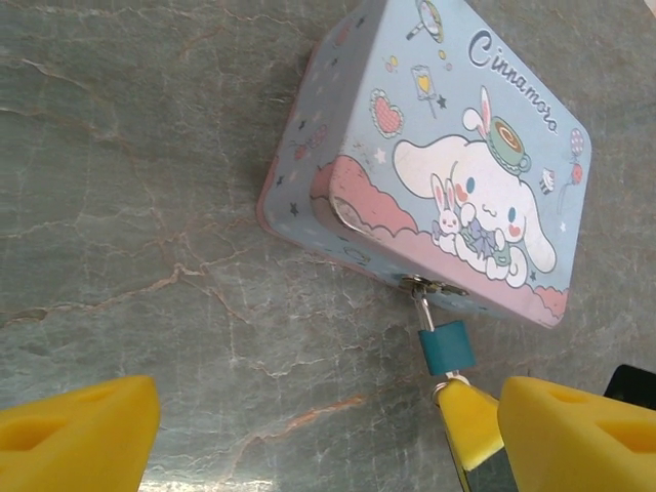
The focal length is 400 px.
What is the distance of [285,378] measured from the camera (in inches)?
8.54

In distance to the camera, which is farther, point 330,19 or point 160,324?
point 330,19

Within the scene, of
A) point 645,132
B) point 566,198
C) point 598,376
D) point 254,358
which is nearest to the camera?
point 254,358

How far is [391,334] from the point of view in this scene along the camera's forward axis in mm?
258

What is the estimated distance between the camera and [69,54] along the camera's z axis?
16.8 centimetres

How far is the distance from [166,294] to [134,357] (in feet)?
0.099

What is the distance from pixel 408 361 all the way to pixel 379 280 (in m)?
0.061

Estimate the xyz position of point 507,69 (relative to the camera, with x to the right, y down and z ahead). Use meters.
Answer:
(0.095, -0.092, 0.206)

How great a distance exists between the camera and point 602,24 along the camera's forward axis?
43.3 cm

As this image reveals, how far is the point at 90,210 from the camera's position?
0.559 ft

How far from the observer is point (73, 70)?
0.169 m

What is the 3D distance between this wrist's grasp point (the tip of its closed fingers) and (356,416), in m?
0.163

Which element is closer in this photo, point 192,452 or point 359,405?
point 192,452

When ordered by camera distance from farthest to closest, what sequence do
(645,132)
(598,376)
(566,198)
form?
(645,132) → (598,376) → (566,198)

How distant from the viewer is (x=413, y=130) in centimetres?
17.0

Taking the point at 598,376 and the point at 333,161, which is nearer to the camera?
the point at 333,161

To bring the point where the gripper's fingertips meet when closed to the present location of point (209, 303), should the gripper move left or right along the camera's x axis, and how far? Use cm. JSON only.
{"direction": "left", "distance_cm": 5.6}

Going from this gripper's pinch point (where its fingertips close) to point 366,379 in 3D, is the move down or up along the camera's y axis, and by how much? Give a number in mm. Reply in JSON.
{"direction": "down", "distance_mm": 47}

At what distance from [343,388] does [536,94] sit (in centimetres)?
19.8

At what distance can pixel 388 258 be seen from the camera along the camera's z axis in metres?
0.179

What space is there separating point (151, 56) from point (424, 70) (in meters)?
0.125

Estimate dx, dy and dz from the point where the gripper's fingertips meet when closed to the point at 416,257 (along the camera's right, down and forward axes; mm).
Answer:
(38, -30, 76)

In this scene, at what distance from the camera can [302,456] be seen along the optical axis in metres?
0.221

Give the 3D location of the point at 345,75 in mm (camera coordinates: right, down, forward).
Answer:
(10, -73, 172)

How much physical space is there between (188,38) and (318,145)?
91mm

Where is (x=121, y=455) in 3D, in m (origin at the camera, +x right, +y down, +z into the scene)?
(-0.040, 0.041, 0.079)

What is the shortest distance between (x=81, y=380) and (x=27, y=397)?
0.061 ft
